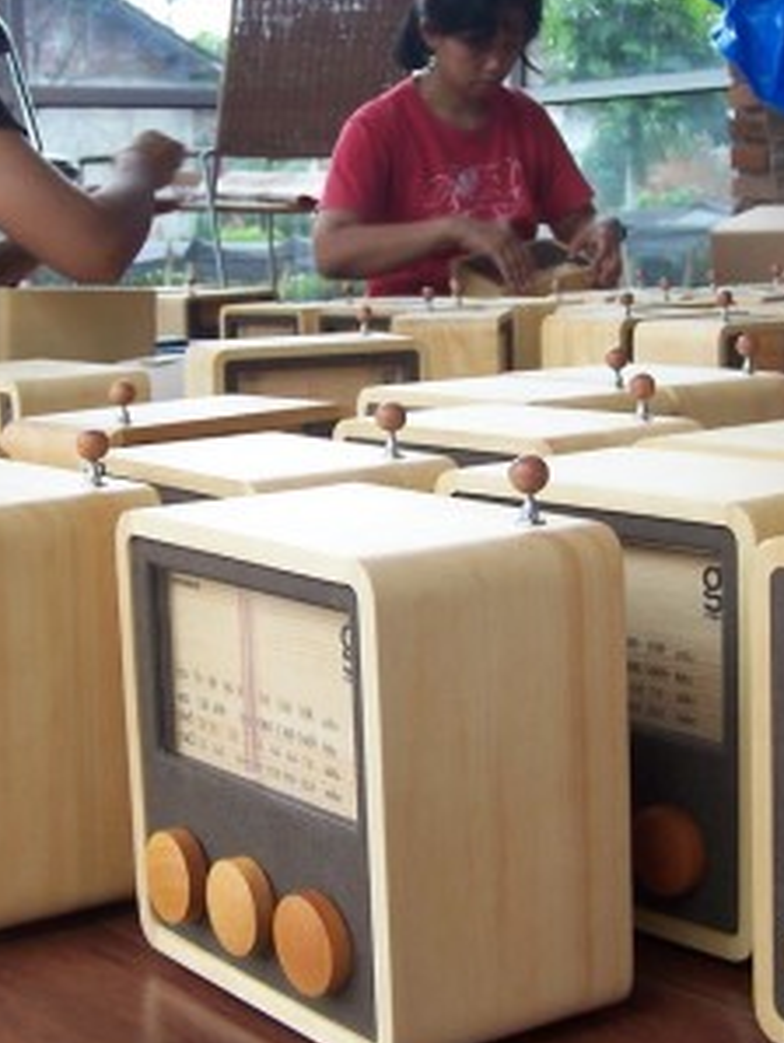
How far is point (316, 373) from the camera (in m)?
1.30
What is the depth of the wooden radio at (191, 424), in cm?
95.3
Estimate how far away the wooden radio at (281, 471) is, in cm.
78.8
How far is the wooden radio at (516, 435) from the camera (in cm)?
87.3
